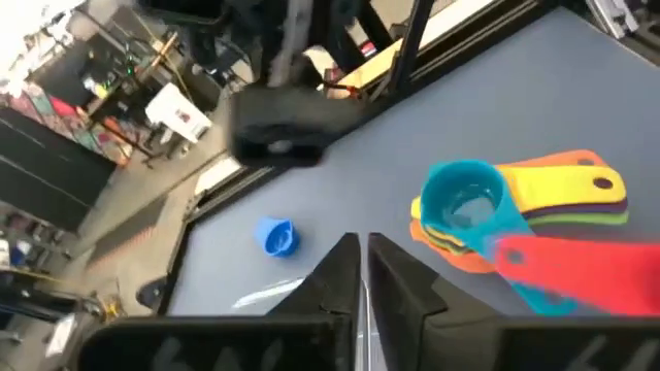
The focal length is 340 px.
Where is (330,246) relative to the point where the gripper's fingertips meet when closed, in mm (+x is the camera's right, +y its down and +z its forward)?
(-13, 54, 310)

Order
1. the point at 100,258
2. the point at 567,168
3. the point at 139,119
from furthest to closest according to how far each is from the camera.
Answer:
1. the point at 139,119
2. the point at 100,258
3. the point at 567,168

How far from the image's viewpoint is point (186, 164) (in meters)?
3.82

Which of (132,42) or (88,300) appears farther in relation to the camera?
(132,42)

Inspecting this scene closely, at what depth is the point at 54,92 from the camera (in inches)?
168.08

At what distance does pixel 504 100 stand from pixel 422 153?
10.8 cm

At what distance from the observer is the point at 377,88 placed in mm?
504

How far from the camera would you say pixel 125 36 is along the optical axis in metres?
4.21

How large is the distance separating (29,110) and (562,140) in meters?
6.29

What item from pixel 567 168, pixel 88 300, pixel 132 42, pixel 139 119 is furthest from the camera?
pixel 139 119

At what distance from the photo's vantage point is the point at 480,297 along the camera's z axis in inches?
10.86

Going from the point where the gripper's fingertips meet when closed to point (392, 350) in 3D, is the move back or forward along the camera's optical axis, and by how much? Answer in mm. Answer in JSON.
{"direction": "back", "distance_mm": 32}

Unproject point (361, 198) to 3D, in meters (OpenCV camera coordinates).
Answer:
(0.037, 0.013, 0.434)

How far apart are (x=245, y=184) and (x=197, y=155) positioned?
3459 millimetres

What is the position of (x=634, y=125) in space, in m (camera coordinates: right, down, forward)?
(0.254, -0.053, 0.278)

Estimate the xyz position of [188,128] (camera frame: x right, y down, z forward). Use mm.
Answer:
(-1749, -730, 4023)

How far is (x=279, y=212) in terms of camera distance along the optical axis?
0.53 metres

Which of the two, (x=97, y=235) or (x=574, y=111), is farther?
(x=97, y=235)

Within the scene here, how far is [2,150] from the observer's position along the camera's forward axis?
177.23 inches

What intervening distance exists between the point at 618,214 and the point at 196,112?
4.29 m

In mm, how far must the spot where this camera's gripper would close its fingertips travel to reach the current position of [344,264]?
30

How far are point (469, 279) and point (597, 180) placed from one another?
0.404ft

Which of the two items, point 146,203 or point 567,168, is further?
point 146,203

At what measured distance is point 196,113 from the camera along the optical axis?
3.99 m

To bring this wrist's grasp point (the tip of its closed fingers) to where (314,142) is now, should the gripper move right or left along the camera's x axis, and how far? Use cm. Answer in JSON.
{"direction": "left", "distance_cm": 2.0}

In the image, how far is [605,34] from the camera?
1.138 feet

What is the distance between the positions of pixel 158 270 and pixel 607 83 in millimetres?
3051
